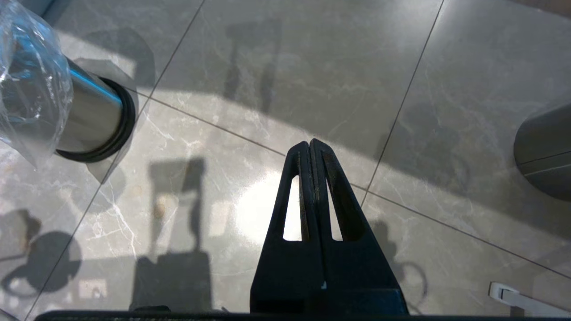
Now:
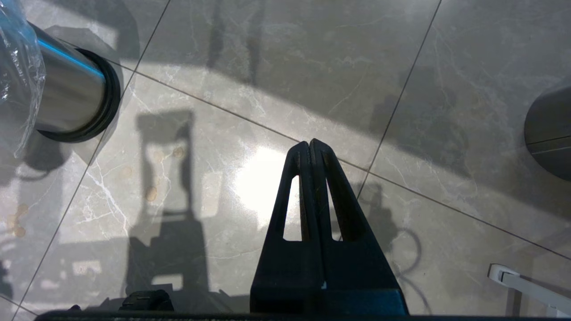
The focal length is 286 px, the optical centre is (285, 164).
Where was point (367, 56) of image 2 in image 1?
[363, 84]
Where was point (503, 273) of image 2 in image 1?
[502, 290]
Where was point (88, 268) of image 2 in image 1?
[94, 284]
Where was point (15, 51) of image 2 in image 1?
[49, 77]
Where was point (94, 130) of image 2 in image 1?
[109, 151]
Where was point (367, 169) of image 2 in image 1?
[366, 188]
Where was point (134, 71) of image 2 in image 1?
[149, 97]
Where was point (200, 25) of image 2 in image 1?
[210, 57]
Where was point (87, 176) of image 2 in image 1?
[99, 194]
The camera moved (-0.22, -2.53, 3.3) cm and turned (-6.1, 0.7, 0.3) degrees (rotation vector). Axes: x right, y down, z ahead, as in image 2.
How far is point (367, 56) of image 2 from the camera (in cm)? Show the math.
Same point in image 1: (363, 84)
Lens distortion: small
Without the rotation = (363, 84) rotated by (6.1, -0.7, -0.3) degrees = (362, 50)
Disparity in y = 50 − 56 = -6 px, too small to triangulate
Depth ≈ 63.0 cm
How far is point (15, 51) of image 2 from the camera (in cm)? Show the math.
Same point in image 1: (49, 77)
Lens distortion: small
Without the rotation = (49, 77) rotated by (6.1, -0.7, -0.3) degrees = (33, 43)
Disparity in x = 33 − 15 = 18 px
Pixels from centre = 33 − 285 = -252 px
Depth = (focal length × move right − pixels from centre × move ahead) / disparity = (286 × (-0.22) − (-252) × 3.3) / 18 = (-62.92 − (-831.6)) / 18 = 768.68 / 18 = 42.7 cm
